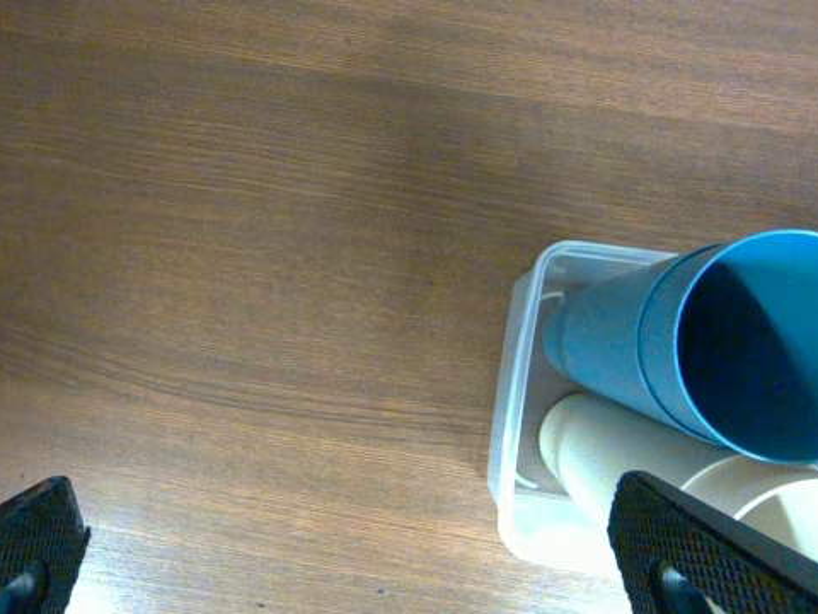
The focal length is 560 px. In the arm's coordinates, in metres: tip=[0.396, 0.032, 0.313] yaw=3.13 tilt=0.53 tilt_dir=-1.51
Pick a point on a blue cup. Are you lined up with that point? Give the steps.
Blue cup: at (735, 340)
Where the gripper would land: (368, 385)
Offset right in the picture: about 0.196 m
Offset up in the picture: about 0.033 m
Picture right, in the arm's axes = (cos(yaw), sin(yaw)) = (cos(3.13), sin(3.13)) = (-1.000, 0.012)
Picture up, in the arm's axes = (-sin(yaw), cos(yaw)) = (-0.012, -1.000)
Move = offset right * picture right + offset up * picture up = 0.196 * (-1.000, 0.012) + 0.033 * (-0.012, -1.000) = (-0.196, -0.031) m
Goal = tip + move = (0.396, 0.032) + (-0.196, -0.031) = (0.200, 0.001) m
Length of the move = sqrt((-0.196)^2 + (-0.031)^2) = 0.198 m
Lined up (within 0.02 m)? 0.198 >= 0.02, so no
